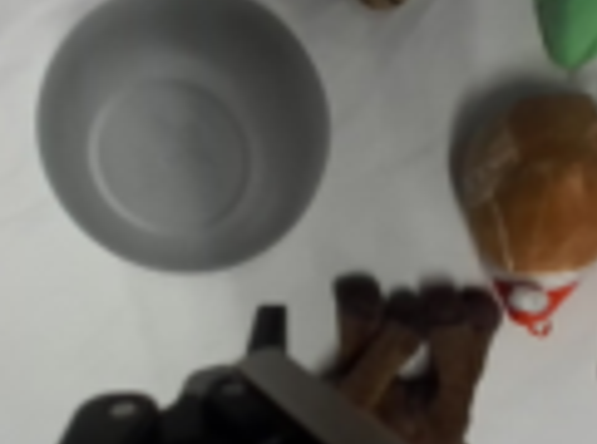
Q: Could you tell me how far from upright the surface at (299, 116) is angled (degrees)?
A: 42
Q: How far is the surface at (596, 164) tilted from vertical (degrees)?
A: 61
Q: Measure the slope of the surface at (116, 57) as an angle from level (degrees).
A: 28
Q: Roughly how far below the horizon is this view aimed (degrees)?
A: 71
